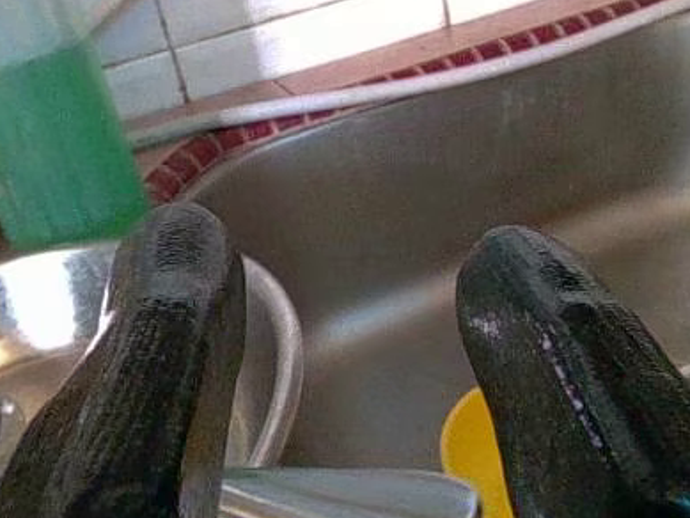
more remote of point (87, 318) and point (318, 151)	point (318, 151)
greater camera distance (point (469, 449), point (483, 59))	point (483, 59)
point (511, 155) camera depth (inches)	18
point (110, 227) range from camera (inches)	11
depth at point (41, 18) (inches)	10
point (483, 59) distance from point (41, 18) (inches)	11
